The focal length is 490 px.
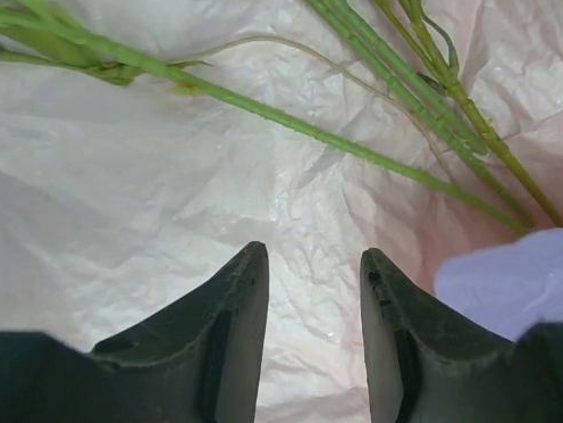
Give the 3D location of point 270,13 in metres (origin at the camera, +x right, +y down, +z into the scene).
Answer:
(-0.004, -0.078, 0.192)

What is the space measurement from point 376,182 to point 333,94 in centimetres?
5.0

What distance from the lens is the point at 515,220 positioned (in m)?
0.27

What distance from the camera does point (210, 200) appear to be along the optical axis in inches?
8.30

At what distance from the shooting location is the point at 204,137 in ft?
0.66

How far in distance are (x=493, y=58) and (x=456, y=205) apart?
77 millimetres

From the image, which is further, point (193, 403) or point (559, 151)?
point (559, 151)

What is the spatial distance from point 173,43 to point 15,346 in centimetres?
16.7

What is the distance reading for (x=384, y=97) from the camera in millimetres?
219

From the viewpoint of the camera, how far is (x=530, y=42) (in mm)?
231

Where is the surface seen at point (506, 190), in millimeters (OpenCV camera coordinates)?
(124, -12, 260)

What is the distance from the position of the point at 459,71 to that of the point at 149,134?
0.472ft

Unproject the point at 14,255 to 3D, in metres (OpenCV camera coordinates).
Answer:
(-0.100, 0.016, 0.193)

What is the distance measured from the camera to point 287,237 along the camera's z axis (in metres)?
0.23

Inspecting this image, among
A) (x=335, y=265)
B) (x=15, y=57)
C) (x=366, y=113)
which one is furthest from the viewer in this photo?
(x=335, y=265)

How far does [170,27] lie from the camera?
0.18 meters

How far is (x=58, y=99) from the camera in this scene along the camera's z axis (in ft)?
0.59

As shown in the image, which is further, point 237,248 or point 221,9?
point 237,248

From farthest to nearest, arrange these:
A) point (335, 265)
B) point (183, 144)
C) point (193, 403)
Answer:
point (335, 265)
point (183, 144)
point (193, 403)

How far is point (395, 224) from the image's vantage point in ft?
0.81

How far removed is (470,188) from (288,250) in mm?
105

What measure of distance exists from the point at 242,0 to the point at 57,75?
0.07 meters

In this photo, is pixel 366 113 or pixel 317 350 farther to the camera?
pixel 317 350
